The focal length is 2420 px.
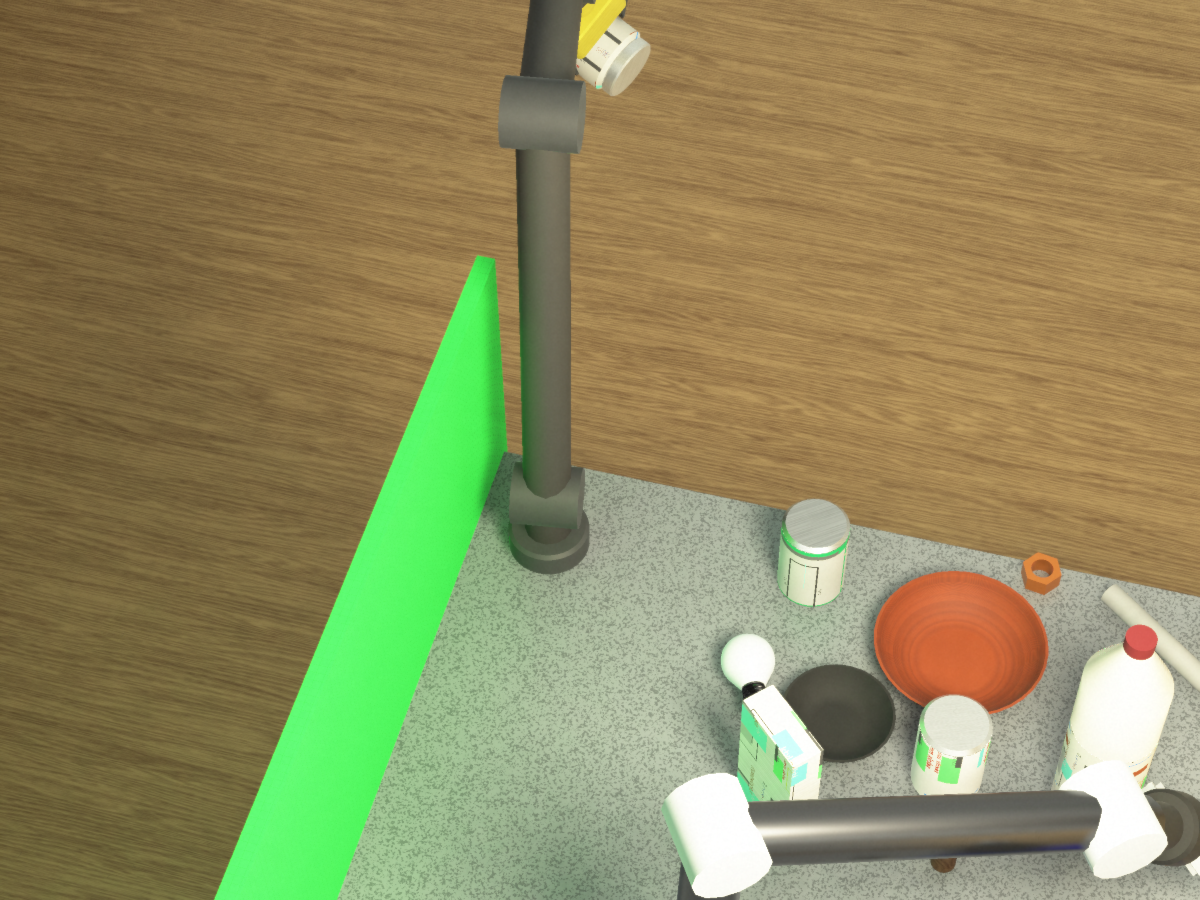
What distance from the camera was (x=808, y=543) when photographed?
2.600m

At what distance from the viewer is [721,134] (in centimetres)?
438.5

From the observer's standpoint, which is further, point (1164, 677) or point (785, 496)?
point (785, 496)

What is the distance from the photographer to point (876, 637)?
2.608m

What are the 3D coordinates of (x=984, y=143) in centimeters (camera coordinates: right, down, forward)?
(69.3, -55.2, 436.5)

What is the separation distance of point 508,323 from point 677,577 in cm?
146.9

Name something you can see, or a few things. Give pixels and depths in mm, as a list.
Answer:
- can [951, 746]: 2443 mm

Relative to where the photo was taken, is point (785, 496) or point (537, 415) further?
point (785, 496)

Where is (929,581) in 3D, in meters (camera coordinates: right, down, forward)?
(0.361, 0.144, 2.658)

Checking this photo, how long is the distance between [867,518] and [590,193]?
2.767 feet

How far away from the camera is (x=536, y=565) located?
269.7cm

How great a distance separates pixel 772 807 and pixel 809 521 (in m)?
0.594

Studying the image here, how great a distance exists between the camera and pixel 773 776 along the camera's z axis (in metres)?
2.418

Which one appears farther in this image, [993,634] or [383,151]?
[383,151]

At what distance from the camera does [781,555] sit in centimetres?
264.6

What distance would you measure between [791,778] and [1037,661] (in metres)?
0.374

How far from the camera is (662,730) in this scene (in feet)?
8.485

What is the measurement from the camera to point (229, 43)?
4.546 meters
